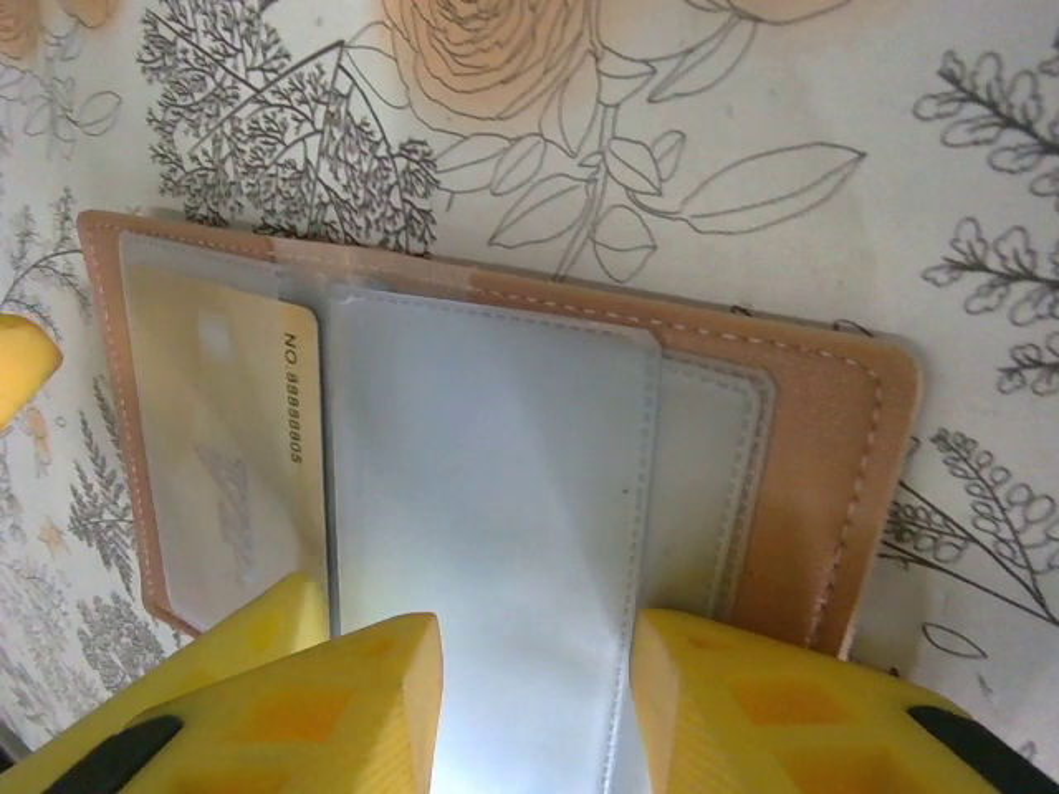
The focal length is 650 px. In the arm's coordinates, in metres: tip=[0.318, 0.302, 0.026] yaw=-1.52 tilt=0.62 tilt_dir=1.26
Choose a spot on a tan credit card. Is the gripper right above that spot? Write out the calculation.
Tan credit card: pixel (225, 359)
Where the gripper would land: (568, 618)
Error right in the picture ≈ -0.074 m
Error up in the picture ≈ 0.035 m
Picture right, in the arm's axes = (cos(yaw), sin(yaw)) = (cos(-1.52), sin(-1.52)) = (0.051, -0.999)
Picture up, in the arm's axes = (-sin(yaw), cos(yaw)) = (0.999, 0.051)
Move = error right · picture right + error up · picture up = -0.074 · (0.051, -0.999) + 0.035 · (0.999, 0.051) = (0.031, 0.076) m
Target = tip + move = (0.318, 0.302) + (0.031, 0.076) = (0.349, 0.378) m
Length of the move = √(0.031² + 0.076²) = 0.082 m
Lined up (within 0.02 m)? 0.082 ≥ 0.02, so no
